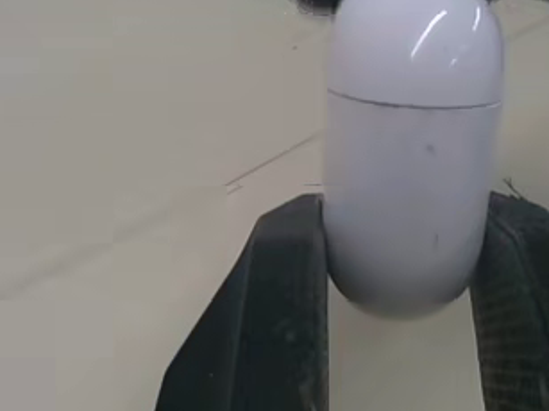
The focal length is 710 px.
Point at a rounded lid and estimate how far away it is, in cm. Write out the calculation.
Position in the image: (415, 31)
Endpoints: (333, 26), (502, 40)
Size in pixels = √((502 - 333)² + (40 - 26)²) = 170 px
Physical size ≈ 2.0 cm
Distance = focal length · physical size / size in pixels = 710 · 2.0 / 170 = 8.4 cm
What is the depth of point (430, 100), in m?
0.077
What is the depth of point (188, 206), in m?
0.313
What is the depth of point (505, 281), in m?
0.075
